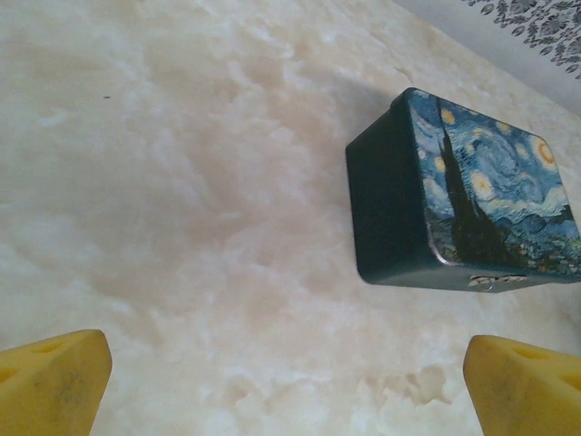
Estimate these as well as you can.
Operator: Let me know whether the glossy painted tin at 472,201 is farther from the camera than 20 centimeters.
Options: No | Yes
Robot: Yes
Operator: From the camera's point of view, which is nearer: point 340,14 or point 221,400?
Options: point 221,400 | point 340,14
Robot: point 221,400
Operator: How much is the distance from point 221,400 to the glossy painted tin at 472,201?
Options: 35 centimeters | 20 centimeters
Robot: 20 centimeters
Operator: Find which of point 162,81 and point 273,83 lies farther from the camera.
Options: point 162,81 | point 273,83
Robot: point 273,83
